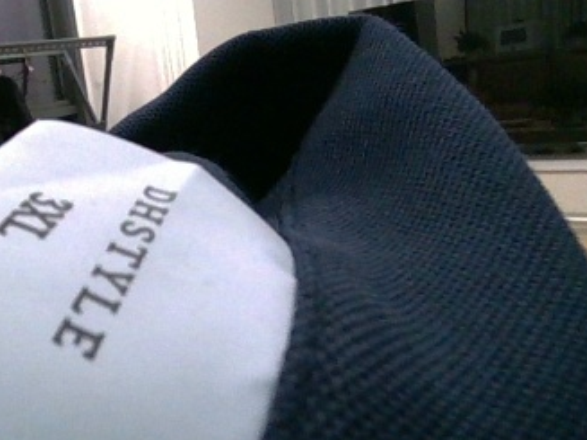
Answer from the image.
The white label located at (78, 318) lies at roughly 2.5 inches from the camera.
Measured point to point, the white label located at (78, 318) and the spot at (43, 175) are 0.7 inches apart.
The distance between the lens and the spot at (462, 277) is 2.9 inches.
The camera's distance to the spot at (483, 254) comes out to 2.9 inches.
